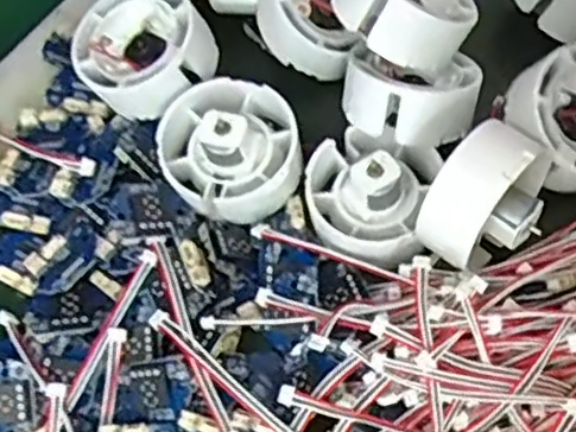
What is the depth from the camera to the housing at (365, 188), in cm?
28.5
